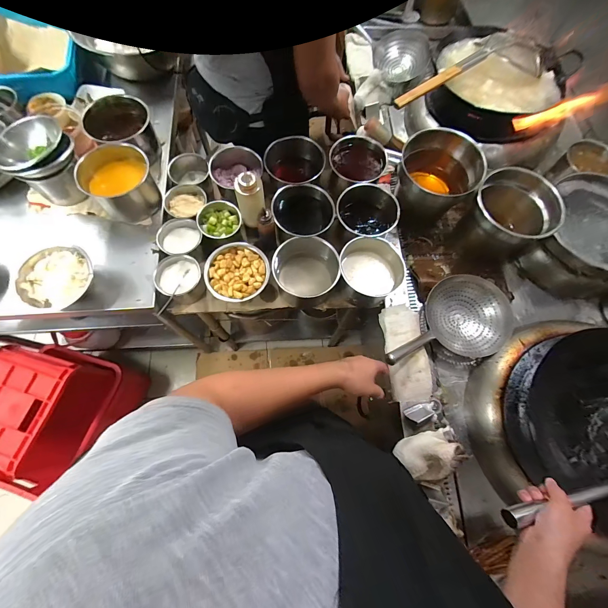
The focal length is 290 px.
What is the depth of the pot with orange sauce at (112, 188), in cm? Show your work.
Edge pixels: (75, 183), (156, 183)
Actual size ~ 21.4 cm
Size in the image = 156 - 75 = 81 px
Distance = focal length * actual size / size in the image = 290 * 21.4 / 81 = 76.6 cm
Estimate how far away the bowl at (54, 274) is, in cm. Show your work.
Edge pixels: (15, 278), (93, 278)
Actual size ~ 18.7 cm
Size in the image = 93 - 15 = 78 px
Distance = focal length * actual size / size in the image = 290 * 18.7 / 78 = 69.5 cm
